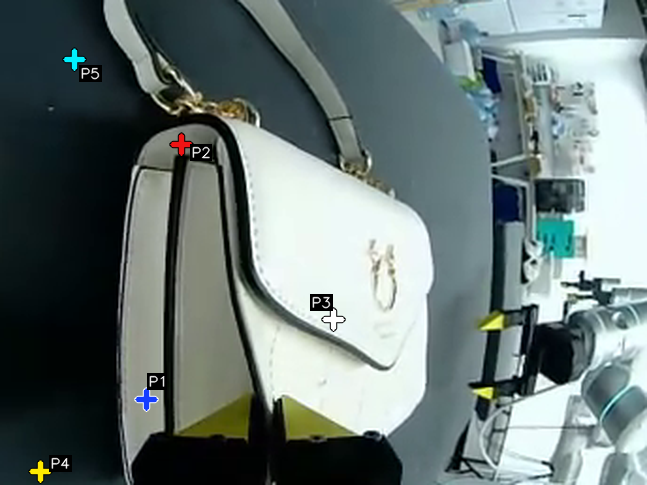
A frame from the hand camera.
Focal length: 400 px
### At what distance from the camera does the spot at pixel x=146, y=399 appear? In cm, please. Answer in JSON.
{"result_cm": 12.5}

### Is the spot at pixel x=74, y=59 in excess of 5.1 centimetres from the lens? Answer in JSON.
{"result": true}

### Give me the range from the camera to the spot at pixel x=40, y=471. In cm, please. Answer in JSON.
{"result_cm": 9.9}

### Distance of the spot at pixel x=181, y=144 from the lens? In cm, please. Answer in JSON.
{"result_cm": 11.9}

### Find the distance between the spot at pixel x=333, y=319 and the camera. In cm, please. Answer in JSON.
{"result_cm": 13.2}

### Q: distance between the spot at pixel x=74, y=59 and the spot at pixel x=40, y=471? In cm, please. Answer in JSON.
{"result_cm": 15.4}

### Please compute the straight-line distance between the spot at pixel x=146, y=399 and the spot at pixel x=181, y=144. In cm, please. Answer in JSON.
{"result_cm": 9.1}

